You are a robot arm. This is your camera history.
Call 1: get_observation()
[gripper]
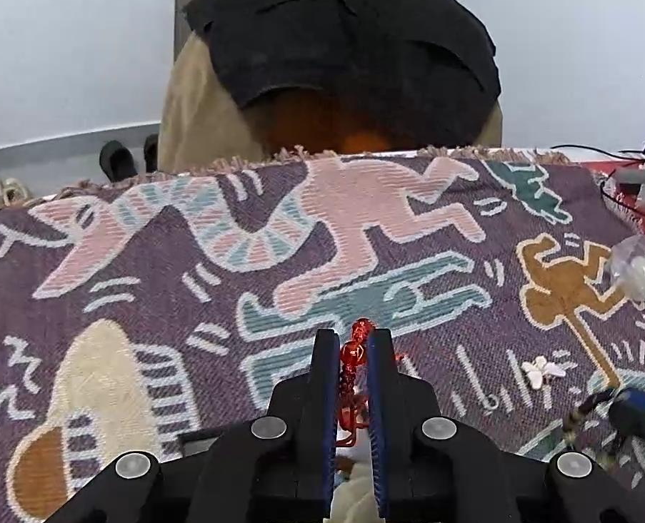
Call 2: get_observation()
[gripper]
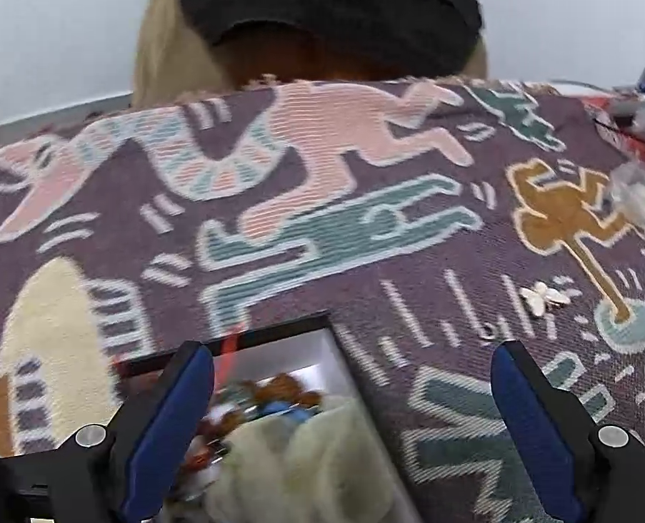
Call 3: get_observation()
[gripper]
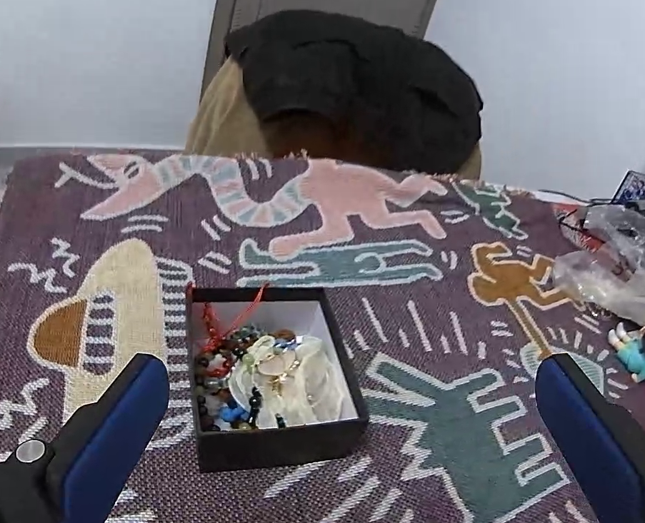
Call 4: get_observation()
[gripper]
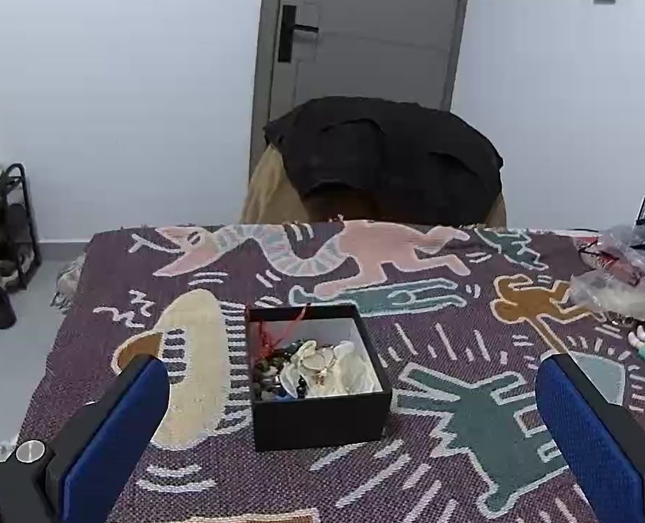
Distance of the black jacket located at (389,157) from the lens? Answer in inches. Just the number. 32.6
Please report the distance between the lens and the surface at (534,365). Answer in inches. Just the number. 17.0
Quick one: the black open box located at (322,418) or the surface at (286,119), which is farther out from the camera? surface at (286,119)
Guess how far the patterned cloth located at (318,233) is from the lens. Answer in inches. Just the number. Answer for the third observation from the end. 12.3
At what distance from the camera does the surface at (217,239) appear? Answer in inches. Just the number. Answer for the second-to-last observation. 17.0
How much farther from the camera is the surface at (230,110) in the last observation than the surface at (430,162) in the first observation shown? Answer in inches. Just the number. 48.1
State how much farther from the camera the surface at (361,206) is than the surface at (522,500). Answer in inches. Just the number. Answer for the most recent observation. 22.5
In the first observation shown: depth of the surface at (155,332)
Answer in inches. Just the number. 12.0
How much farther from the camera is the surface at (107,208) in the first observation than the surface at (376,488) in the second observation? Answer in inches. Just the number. 7.2
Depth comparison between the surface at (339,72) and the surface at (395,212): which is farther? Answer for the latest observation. surface at (339,72)
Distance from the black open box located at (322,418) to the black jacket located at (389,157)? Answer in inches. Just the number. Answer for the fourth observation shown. 24.4
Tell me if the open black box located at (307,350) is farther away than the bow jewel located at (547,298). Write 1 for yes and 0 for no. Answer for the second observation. 0
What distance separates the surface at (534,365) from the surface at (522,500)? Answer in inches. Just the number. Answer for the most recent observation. 7.2
